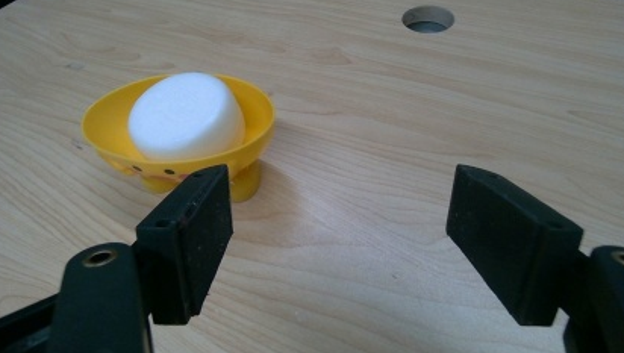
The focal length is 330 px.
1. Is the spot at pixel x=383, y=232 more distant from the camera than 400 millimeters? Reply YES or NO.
NO.
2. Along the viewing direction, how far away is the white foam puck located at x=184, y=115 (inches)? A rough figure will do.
7 inches.
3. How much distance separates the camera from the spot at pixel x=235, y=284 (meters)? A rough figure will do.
0.19 meters.
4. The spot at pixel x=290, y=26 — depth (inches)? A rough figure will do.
14 inches.
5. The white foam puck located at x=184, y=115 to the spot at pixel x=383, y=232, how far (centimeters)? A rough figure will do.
14 centimeters.
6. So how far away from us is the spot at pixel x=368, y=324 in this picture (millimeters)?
172 millimeters.
